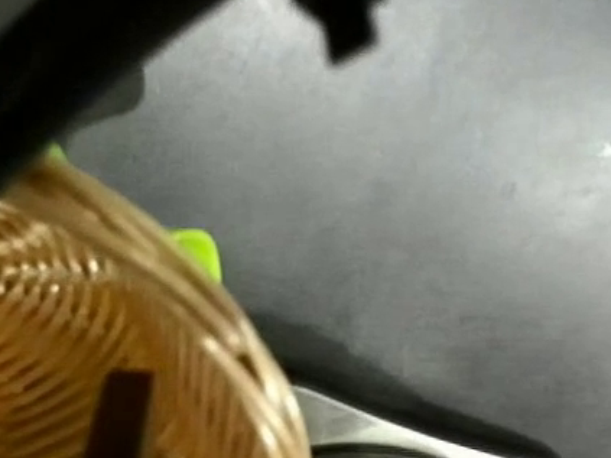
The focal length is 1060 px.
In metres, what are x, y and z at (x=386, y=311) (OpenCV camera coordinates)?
(0.025, 0.026, 0.337)

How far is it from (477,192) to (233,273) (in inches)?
3.04

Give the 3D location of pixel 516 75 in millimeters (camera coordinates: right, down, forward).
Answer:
(59, -43, 305)

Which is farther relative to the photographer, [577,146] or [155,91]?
[577,146]

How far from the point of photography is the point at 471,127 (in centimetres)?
31.0

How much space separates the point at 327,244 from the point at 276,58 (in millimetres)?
61

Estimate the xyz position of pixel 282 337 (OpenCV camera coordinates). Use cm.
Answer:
(-0.8, 3.5, 33.5)

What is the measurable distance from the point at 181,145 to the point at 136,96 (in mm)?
19

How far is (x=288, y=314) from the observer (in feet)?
1.09

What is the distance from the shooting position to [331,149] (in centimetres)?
30.6

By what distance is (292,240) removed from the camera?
1.044ft

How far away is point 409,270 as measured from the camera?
1.087 feet

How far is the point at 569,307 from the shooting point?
1.145 feet

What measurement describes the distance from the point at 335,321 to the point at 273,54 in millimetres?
91

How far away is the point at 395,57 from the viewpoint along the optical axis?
0.30m

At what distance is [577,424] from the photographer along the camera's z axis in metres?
0.38

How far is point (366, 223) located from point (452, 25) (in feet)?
0.21

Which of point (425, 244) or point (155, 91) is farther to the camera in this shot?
point (425, 244)

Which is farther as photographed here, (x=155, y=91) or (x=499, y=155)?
(x=499, y=155)

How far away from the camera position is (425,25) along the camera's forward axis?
293 millimetres

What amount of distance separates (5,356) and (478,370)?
0.601 ft
